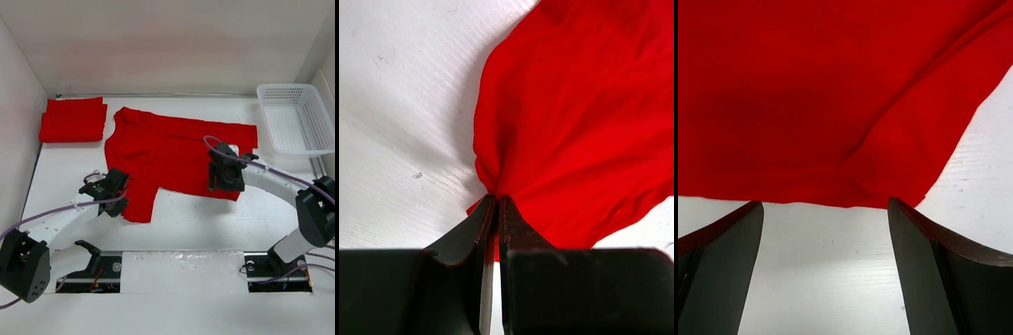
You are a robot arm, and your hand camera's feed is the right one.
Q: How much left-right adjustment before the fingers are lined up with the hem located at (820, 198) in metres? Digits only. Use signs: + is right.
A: -0.005
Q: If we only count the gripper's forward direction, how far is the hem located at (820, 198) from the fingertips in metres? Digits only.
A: 0.022
